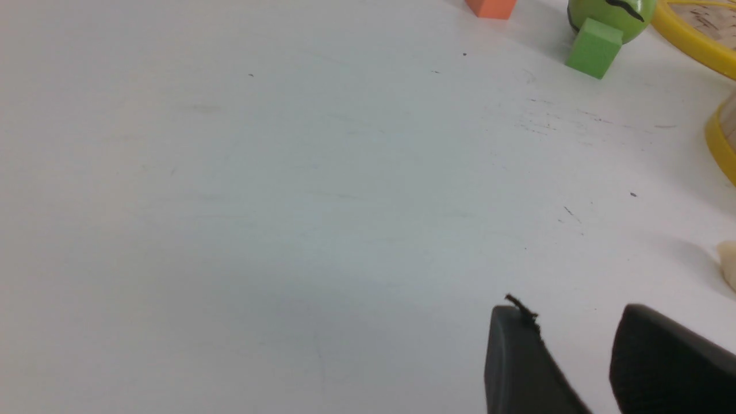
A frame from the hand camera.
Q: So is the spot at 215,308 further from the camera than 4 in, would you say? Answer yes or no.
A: yes
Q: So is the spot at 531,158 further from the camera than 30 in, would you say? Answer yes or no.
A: no
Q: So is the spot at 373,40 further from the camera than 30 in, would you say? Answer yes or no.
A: no
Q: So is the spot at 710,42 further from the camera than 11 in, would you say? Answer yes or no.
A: yes
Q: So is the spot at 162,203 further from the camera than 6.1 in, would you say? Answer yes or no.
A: yes
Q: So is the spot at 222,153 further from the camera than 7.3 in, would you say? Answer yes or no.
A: yes
